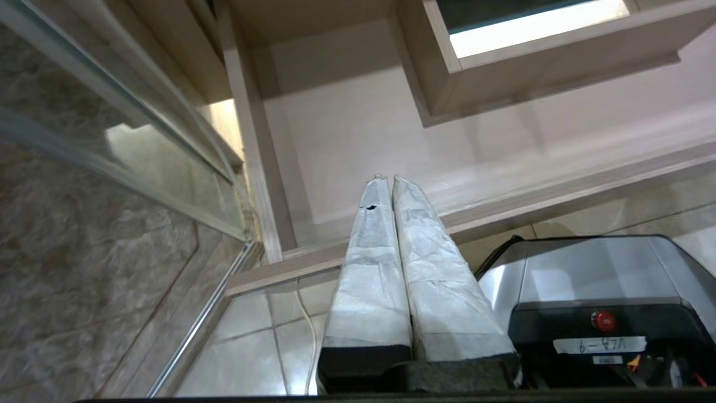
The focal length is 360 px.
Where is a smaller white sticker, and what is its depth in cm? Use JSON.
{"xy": [602, 360], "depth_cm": 51.0}
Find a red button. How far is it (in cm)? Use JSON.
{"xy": [602, 319], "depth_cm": 51.0}
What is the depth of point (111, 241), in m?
0.751
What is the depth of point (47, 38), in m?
0.304
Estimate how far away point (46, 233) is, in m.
0.755
